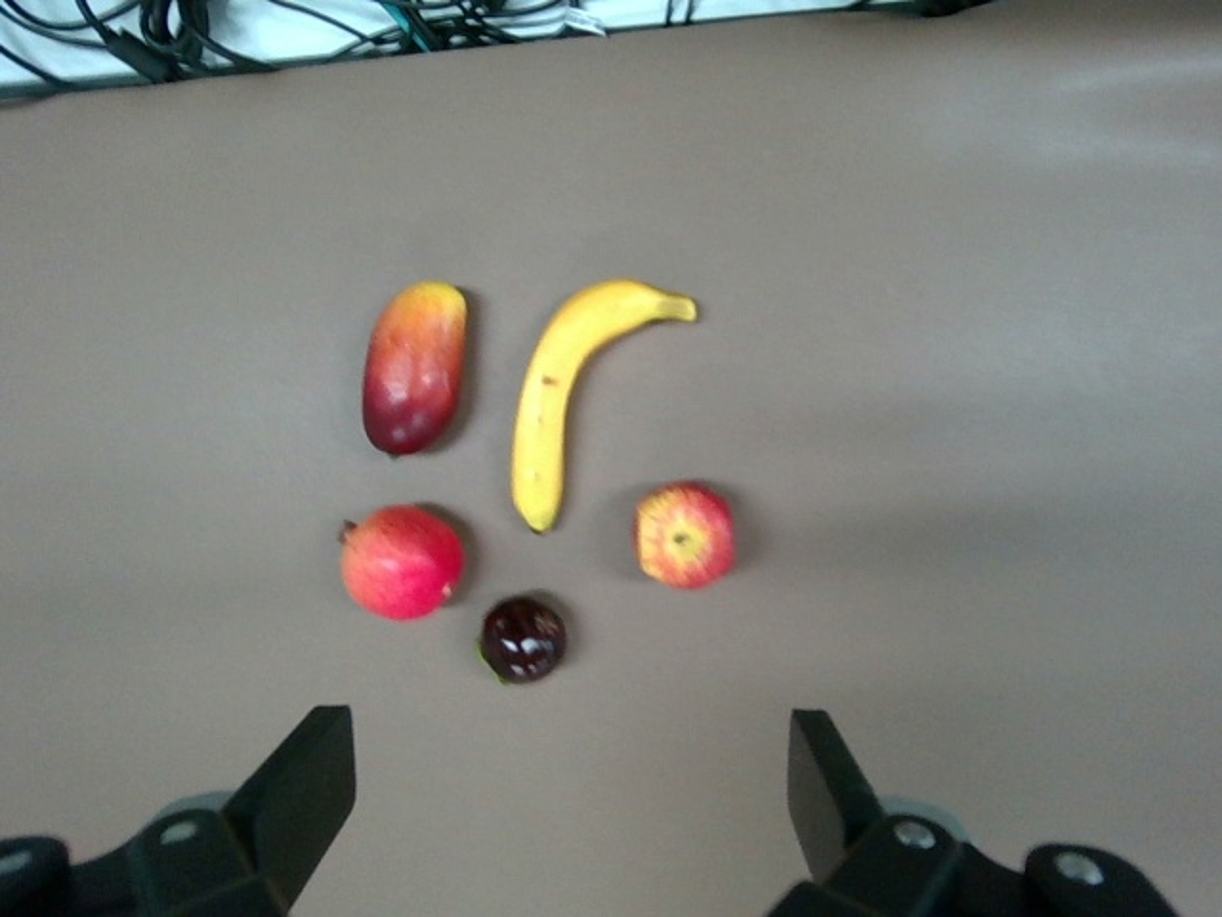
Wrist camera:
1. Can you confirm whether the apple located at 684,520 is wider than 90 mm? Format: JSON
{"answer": false}
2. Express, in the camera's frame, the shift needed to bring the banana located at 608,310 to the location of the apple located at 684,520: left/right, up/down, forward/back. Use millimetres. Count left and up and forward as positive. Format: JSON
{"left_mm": -49, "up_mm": -138, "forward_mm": -21}
